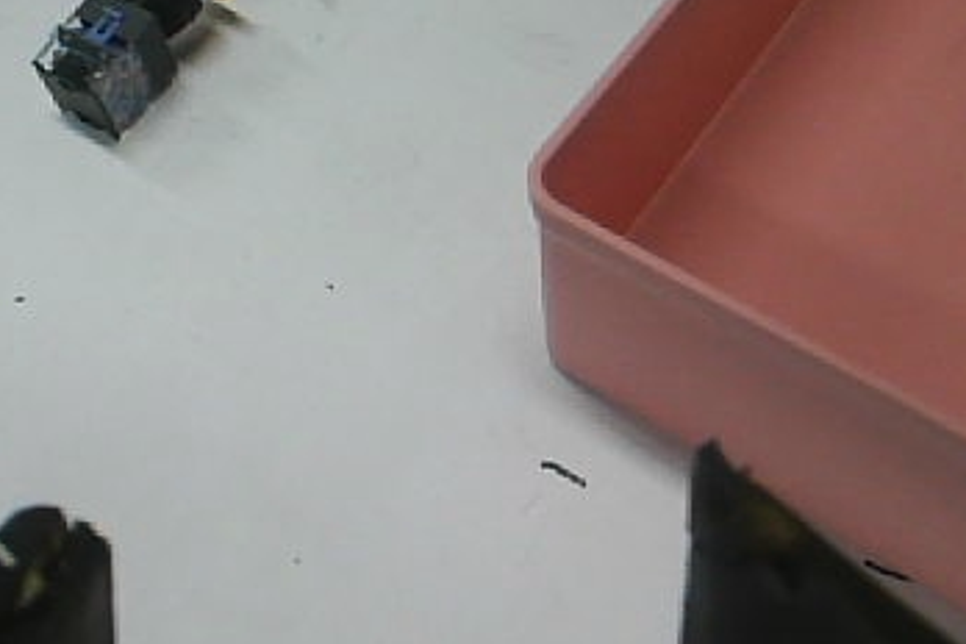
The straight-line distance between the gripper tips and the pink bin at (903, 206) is 39.5 cm.
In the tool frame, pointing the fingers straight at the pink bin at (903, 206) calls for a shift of 17.8 cm right and 8.7 cm down.
